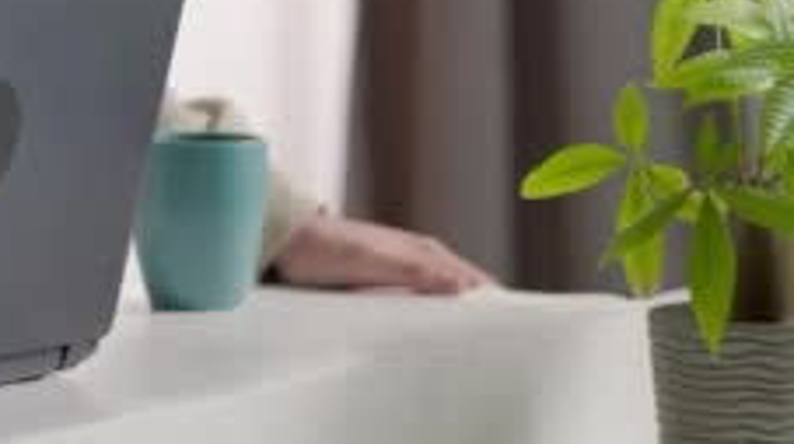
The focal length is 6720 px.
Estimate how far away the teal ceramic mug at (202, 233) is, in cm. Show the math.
Edge pixels: (202, 132), (202, 312)
Physical span ≈ 10.7 cm
Apparent span = 312 - 132 = 180 px
Depth = focal length * physical span / apparent span = 6720 * 10.7 / 180 = 399.5 cm
